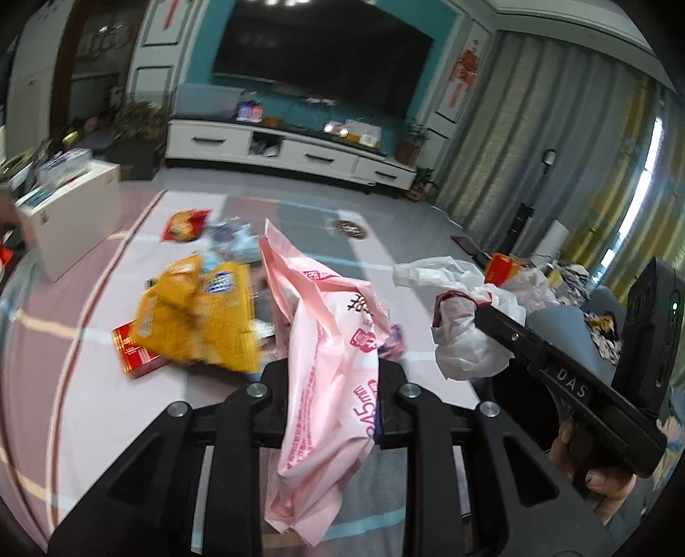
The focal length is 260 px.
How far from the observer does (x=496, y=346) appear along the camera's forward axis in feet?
0.494

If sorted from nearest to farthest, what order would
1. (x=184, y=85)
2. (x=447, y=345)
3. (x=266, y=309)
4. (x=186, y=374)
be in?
(x=447, y=345), (x=186, y=374), (x=266, y=309), (x=184, y=85)

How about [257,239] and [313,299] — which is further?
[257,239]

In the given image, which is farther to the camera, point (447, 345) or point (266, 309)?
point (266, 309)

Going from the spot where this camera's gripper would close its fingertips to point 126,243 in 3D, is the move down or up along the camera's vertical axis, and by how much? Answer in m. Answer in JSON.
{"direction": "up", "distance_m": 0.091}

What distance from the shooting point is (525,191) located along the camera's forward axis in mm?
1709

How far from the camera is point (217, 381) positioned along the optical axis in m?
0.247

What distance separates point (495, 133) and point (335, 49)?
65.63 inches

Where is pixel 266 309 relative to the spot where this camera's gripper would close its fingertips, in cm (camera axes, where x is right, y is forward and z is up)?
(-8.1, 18.4, -0.7)

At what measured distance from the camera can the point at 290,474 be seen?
65mm

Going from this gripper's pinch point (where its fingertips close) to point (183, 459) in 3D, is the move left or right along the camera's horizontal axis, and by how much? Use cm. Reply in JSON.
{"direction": "left", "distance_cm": 4.1}

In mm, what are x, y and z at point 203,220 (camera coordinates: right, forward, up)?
(-222, 408, 97)

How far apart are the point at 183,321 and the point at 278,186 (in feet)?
5.555

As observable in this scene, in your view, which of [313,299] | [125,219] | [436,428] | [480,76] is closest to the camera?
[436,428]

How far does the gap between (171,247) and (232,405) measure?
39.5cm

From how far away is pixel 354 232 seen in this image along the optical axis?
608 millimetres

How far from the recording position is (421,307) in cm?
46.5

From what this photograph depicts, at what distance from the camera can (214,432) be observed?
0.209ft

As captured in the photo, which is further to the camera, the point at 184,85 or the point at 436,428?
the point at 184,85

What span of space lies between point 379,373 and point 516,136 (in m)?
2.661

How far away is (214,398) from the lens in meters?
0.231

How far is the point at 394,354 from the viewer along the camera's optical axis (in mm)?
318

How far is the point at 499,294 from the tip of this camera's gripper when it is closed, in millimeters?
134

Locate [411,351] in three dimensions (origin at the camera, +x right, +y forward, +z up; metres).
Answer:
(0.118, 0.373, -0.112)

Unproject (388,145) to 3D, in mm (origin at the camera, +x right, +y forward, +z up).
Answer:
(521, 2216, 1230)

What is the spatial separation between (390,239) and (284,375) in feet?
5.337

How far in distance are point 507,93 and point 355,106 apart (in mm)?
1575
